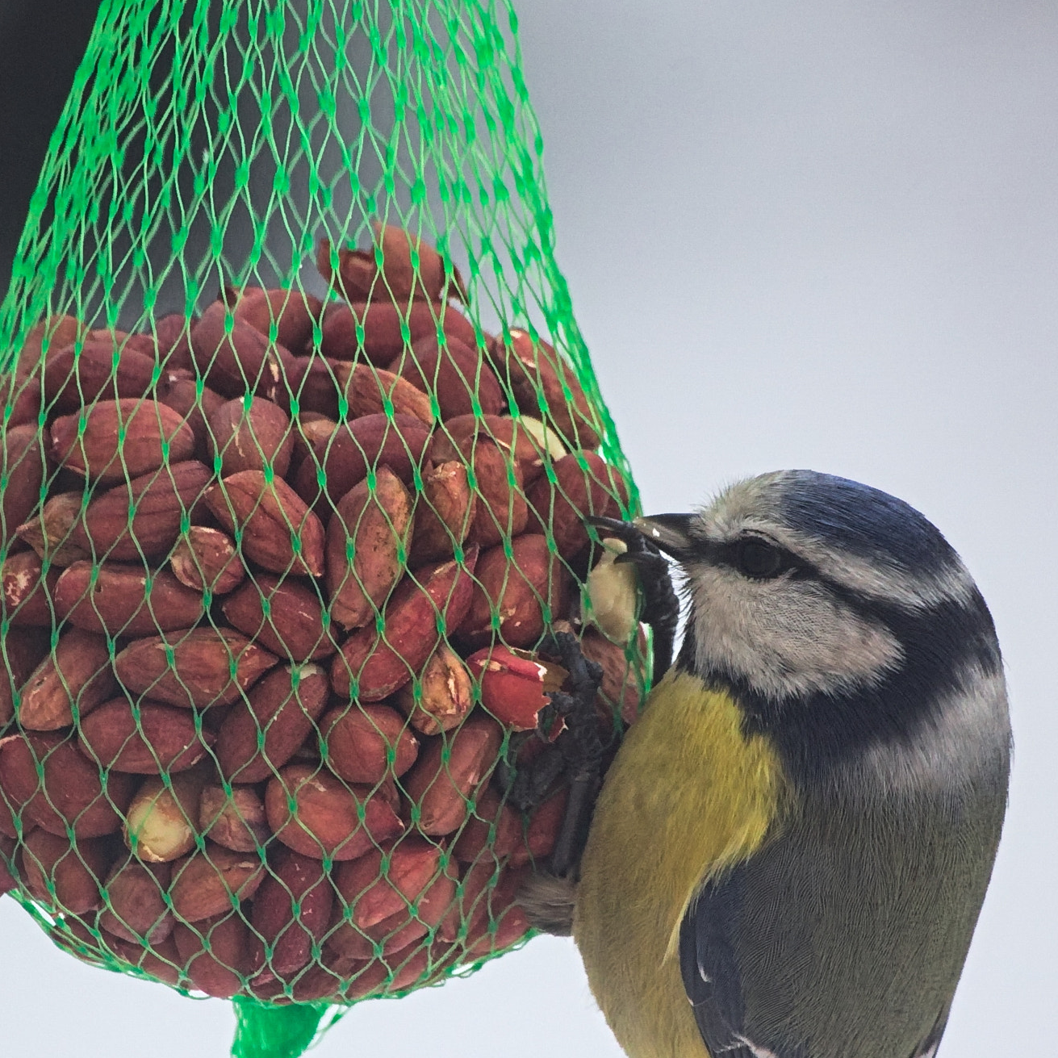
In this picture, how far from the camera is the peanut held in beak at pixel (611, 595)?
Approx. 26.5 centimeters.

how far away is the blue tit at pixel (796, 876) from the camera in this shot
Approx. 27.4 centimeters.

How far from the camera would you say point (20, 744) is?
Approx. 25.3 centimeters.

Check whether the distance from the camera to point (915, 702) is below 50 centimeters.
Yes.

